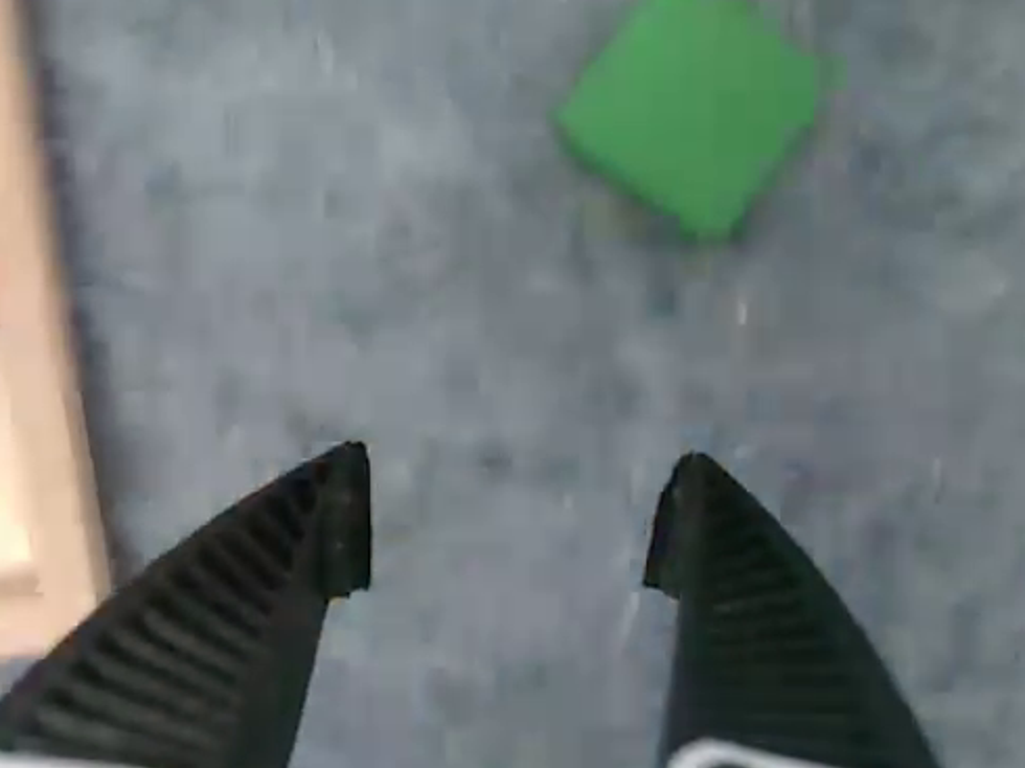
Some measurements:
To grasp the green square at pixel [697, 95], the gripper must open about 4cm.
